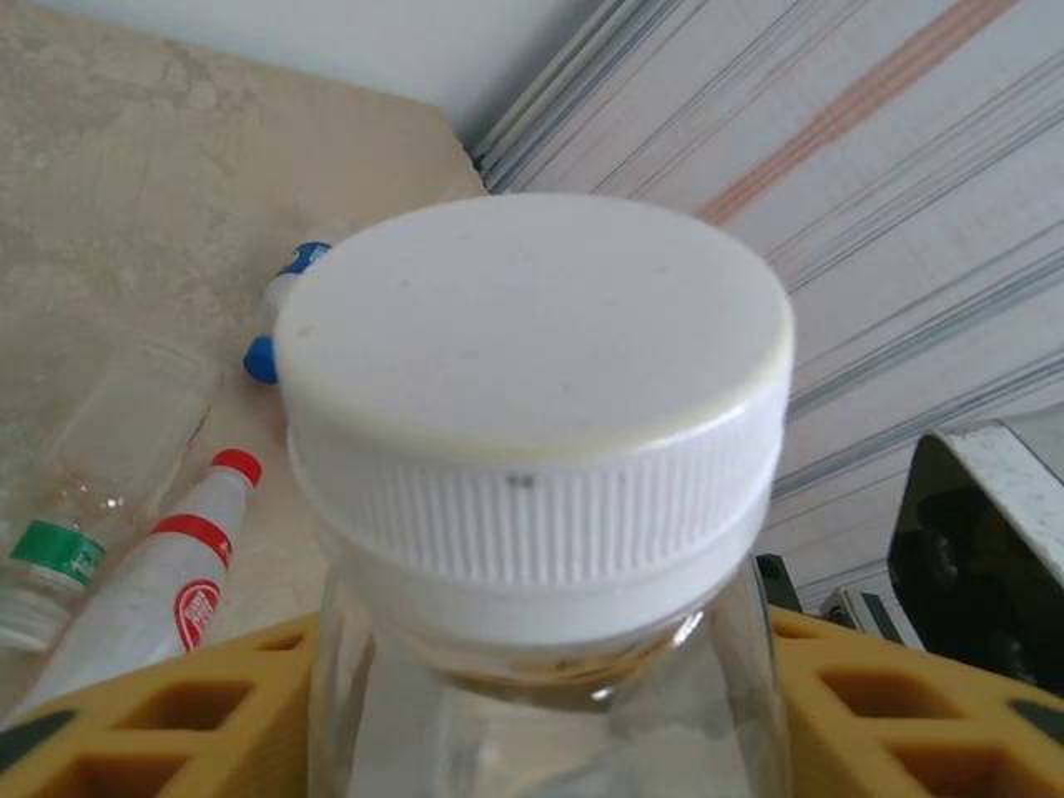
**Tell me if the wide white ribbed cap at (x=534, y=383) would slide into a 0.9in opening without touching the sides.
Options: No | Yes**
No

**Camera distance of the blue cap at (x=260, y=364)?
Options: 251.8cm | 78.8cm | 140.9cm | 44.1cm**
44.1cm

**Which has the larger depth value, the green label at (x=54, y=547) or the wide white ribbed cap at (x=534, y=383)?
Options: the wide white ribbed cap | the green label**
the green label

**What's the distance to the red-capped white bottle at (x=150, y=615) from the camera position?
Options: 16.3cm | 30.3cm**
30.3cm

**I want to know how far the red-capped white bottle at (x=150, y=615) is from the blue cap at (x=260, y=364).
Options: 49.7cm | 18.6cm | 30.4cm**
18.6cm

